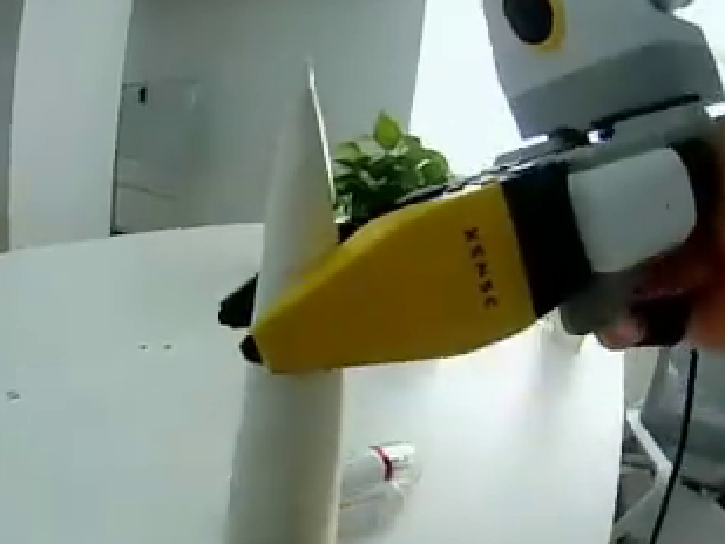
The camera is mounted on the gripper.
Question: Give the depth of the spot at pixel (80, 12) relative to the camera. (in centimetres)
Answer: 215.2 cm, roughly.

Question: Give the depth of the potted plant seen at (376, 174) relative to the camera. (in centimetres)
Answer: 106.6 cm, roughly.

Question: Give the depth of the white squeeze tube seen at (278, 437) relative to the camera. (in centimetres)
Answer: 9.6 cm, roughly.

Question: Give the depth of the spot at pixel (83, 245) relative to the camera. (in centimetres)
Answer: 101.5 cm, roughly.

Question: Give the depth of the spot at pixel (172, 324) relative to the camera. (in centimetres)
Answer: 69.4 cm, roughly.

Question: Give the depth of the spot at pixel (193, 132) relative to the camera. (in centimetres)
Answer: 317.6 cm, roughly.

